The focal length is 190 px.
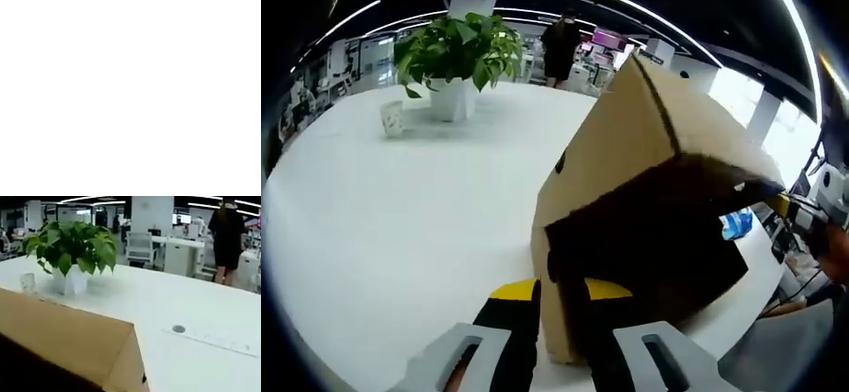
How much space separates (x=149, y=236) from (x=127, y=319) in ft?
9.65

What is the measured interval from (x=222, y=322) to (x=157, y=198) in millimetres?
5375

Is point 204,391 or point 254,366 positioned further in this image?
point 254,366

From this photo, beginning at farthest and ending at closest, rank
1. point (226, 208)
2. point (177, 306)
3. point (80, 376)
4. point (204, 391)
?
point (226, 208) > point (177, 306) > point (204, 391) > point (80, 376)

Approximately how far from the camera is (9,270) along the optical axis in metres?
1.12

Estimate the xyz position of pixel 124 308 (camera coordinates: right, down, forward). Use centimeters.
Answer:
(-2.1, 4.9, 65.0)

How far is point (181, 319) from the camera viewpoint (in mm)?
594

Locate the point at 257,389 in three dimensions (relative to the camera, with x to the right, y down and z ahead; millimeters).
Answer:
(275, 198, 304)

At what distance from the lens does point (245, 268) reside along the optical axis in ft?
8.47

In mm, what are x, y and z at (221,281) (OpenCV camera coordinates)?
(1395, -205, 2694)

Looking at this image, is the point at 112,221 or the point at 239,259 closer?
the point at 239,259

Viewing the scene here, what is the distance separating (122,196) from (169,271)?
3.63m

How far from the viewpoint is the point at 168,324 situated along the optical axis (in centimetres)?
56.2

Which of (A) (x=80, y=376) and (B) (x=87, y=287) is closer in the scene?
(A) (x=80, y=376)

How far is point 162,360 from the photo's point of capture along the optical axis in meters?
0.41

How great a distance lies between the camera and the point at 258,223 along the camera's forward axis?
2.54 m

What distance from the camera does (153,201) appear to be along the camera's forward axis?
202.75 inches

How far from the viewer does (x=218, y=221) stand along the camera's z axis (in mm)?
2364

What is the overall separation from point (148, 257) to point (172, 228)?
2703 mm

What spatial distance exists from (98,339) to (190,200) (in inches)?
261.86

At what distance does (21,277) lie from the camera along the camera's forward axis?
2.361 ft

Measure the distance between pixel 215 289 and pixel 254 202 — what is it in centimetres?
580.6

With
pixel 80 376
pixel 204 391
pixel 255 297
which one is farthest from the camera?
pixel 255 297
